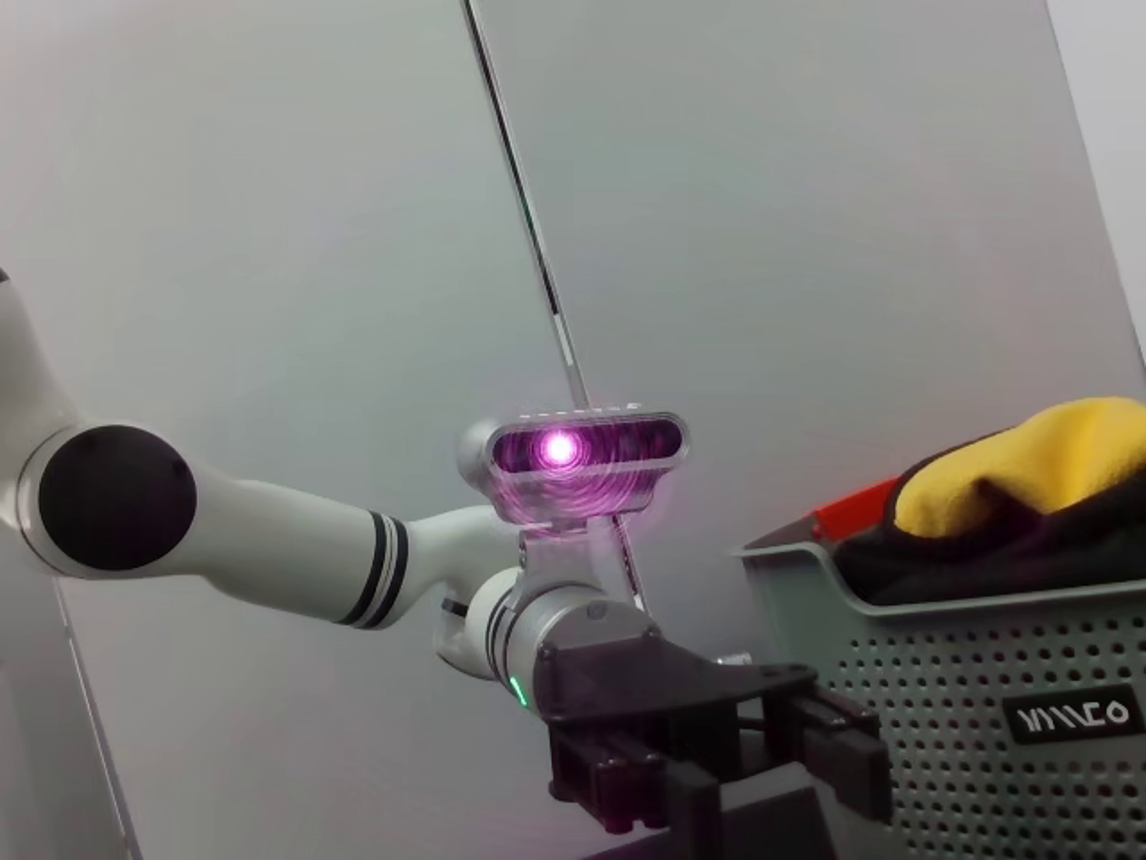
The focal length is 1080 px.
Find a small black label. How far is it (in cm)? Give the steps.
Location: (1100, 712)
Edge pixels: (1070, 692), (1076, 738)
Apparent size = √((1076 − 1070)² + (738 − 692)²) = 46 px
Real size ≈ 2.0 cm
Depth = focal length × real size ÷ apparent size = 1080 × 2.0 ÷ 46 = 47.0 cm
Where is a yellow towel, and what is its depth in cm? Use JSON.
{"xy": [1080, 447], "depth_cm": 50.5}
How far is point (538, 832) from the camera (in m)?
0.723
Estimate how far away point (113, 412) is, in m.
0.735
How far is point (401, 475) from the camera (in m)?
0.737
